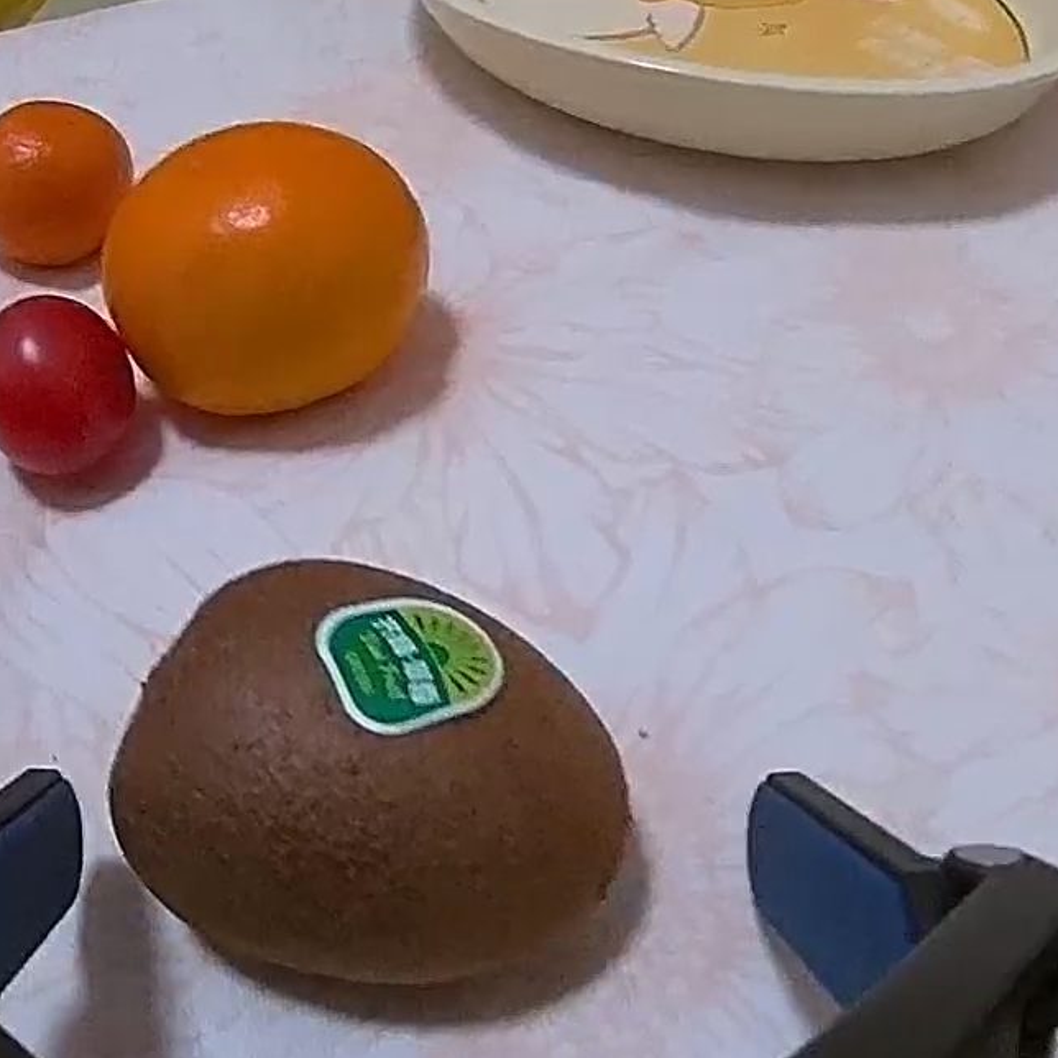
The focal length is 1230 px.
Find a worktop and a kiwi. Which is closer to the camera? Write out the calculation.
Worktop: at (966, 475), depth ~ 20.3 cm
Kiwi: at (375, 779), depth ~ 11.9 cm
Comparison: 11.9 < 20.3
Answer: kiwi
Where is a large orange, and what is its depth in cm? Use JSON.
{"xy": [263, 265], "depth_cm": 20.1}
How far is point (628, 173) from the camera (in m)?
0.269
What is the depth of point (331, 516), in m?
0.208
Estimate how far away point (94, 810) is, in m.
0.172
